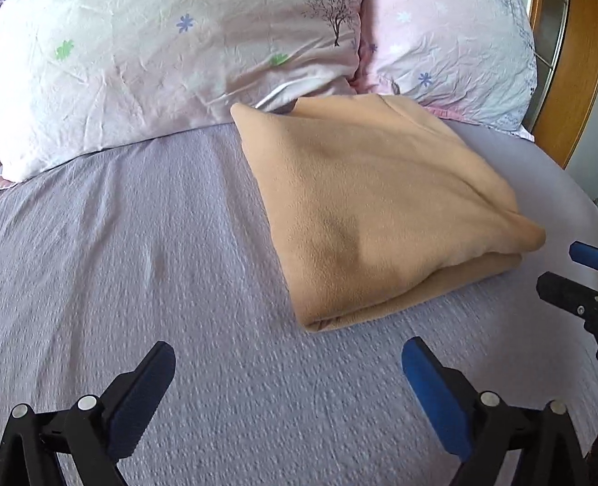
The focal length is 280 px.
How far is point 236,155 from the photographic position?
0.24 m

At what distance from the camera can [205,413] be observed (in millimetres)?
103

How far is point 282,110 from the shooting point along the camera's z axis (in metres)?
0.32

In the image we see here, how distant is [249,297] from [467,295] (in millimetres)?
141

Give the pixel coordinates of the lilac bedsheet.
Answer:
(154,262)

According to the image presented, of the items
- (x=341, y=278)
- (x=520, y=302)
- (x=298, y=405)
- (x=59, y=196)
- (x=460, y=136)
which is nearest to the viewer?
(x=298, y=405)

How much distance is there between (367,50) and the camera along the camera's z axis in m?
0.35

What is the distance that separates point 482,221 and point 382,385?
0.390 feet

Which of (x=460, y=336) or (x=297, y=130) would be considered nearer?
(x=460, y=336)

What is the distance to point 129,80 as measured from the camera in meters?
0.21

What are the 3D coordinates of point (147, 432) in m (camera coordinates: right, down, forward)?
(-0.069, 0.085, 0.093)

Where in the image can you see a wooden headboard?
(581,58)

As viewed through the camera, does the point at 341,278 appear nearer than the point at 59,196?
Yes

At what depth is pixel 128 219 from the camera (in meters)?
0.19

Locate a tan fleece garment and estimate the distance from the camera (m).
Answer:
(381,208), 0.153 m

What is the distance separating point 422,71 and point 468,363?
395mm

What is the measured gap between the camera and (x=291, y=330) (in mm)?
136

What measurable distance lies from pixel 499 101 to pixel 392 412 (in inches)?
21.93

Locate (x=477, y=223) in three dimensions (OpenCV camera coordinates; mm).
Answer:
(113, -14, 153)

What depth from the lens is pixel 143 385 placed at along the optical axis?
74 mm
